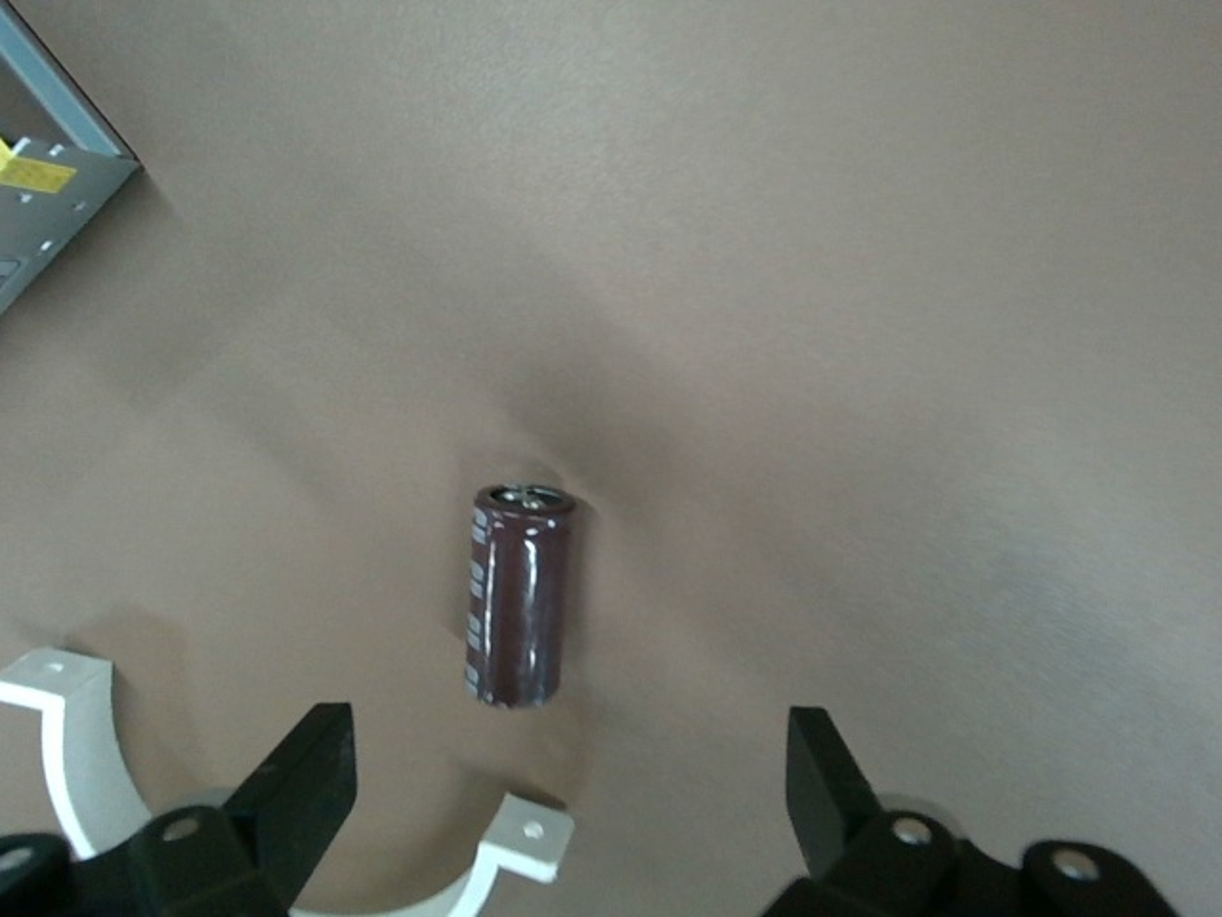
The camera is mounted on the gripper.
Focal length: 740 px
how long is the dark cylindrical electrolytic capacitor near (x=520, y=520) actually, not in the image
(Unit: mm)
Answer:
66 mm
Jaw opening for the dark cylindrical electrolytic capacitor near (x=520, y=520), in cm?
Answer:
2.8 cm
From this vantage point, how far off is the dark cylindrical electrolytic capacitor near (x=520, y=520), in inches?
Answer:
8.3 in
